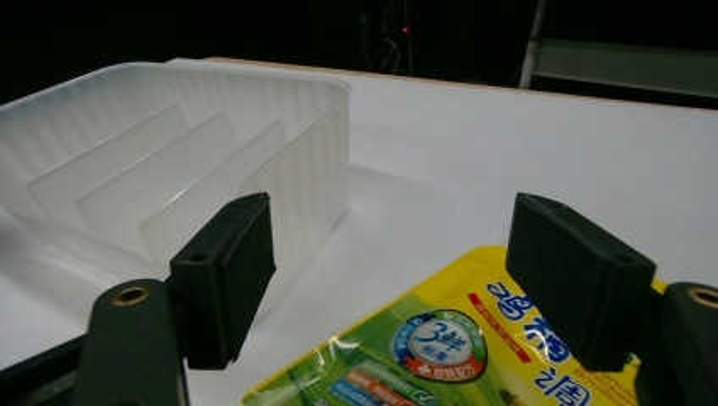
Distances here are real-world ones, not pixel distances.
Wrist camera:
distance between the point at (x=168, y=53) and the point at (x=552, y=114)	134.7 cm
the point at (x=552, y=114) z distance from camera	37.1 cm
distance from camera to the point at (x=451, y=256)	23.3 cm
the point at (x=38, y=56) range from camera	98.7 cm
the point at (x=417, y=315) distance to camera	17.6 cm
measured depth of the point at (x=436, y=237)	24.6 cm
the point at (x=65, y=266) distance to camera	25.1 cm
